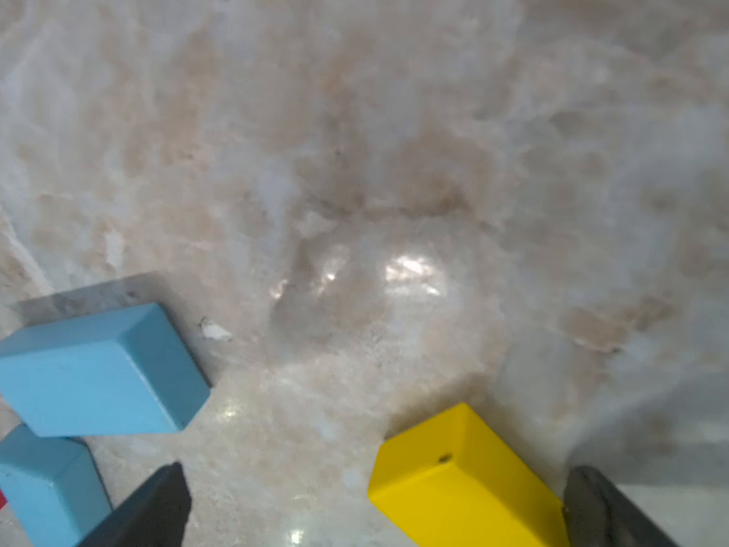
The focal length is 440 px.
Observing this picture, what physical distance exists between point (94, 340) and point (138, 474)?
0.08 meters

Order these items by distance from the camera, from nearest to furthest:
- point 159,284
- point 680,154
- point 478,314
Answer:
point 680,154 → point 478,314 → point 159,284

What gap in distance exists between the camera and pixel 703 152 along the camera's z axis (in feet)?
0.21

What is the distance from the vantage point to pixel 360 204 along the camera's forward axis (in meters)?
0.09

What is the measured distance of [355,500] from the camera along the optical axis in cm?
13.3

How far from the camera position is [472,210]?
0.257ft

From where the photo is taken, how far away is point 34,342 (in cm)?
12.0

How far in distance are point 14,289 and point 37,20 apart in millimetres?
76

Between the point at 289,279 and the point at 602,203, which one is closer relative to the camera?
the point at 602,203

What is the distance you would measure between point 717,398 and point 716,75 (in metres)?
0.06

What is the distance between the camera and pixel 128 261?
0.11 meters

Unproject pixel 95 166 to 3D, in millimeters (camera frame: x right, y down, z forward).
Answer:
(-59, -22, 99)

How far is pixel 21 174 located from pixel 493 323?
11.3cm

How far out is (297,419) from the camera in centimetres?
12.2

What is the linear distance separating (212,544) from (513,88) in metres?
0.18

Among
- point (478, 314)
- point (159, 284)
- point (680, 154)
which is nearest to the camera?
point (680, 154)

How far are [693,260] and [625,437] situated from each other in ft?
0.14

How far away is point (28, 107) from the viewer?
0.10 meters

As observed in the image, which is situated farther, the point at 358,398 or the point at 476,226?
the point at 358,398

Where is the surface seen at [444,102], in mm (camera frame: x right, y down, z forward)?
(13, -27, 71)

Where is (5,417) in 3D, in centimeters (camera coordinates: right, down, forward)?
(-13.2, 4.9, 17.2)

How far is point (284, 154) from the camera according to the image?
0.275ft

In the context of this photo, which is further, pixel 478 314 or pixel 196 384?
pixel 196 384
